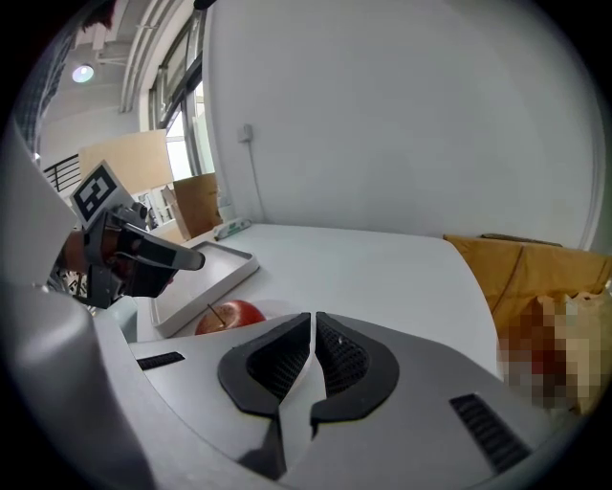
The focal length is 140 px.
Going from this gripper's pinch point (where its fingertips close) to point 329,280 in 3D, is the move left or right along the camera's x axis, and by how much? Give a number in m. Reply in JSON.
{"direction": "right", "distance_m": 0.041}

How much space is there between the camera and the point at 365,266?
286mm

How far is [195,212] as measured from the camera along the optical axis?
0.86 metres

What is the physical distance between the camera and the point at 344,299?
0.22m

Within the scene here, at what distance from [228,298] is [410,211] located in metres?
0.62

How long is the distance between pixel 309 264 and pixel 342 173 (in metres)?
0.41

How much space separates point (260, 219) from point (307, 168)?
439 millimetres

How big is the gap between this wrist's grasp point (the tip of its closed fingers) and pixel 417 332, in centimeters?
15.6

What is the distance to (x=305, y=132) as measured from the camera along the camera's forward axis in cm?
51.5

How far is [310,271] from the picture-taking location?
301 mm

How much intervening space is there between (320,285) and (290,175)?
1.848 feet

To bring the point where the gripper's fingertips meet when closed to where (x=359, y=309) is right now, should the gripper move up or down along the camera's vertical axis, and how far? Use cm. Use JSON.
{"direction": "down", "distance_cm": 4.3}

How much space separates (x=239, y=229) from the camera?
2.190 ft

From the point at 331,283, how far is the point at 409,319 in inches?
5.51

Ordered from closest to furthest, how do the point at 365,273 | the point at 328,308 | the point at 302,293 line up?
the point at 328,308 < the point at 302,293 < the point at 365,273

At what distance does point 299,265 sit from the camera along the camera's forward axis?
0.33m

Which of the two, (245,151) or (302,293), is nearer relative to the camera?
(302,293)

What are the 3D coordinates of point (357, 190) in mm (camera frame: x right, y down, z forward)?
(180, -211, 535)

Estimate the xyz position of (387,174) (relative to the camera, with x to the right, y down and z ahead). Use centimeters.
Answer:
(27.6, -25.4, 45.8)

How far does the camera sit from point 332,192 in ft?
1.92

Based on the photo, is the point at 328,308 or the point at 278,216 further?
the point at 278,216

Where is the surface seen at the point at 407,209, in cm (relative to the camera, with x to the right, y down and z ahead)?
(36.0, -13.3, 47.4)

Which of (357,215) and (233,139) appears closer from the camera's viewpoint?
(357,215)

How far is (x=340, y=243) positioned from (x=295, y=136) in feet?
1.69

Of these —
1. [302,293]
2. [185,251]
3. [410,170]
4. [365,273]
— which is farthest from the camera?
[410,170]

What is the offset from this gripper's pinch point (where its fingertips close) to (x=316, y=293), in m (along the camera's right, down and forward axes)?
(0.015, 0.031, 0.134)

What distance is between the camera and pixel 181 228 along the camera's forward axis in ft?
2.87
